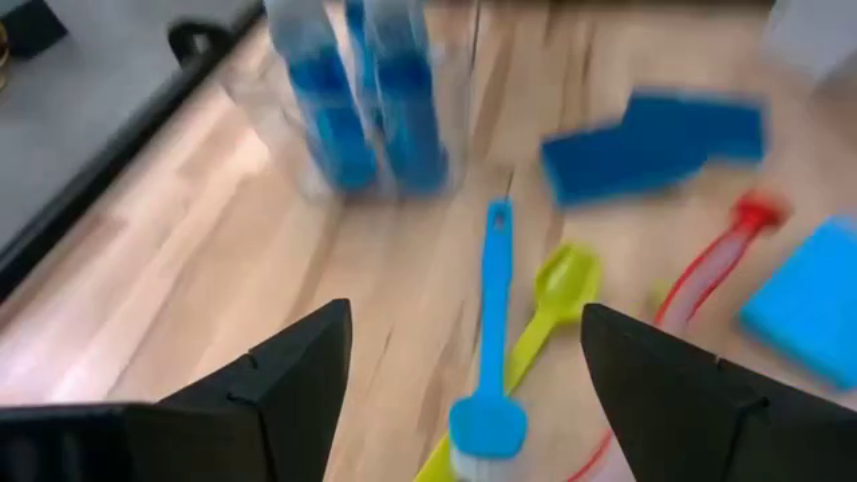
The left/right displacement of the blue sponge at (x=798, y=313) relative to the tool tip is 202 millimetres to the right.
The remaining forward travel before the fingers are even with the blue sponge at (x=798, y=313) is 125 millimetres.
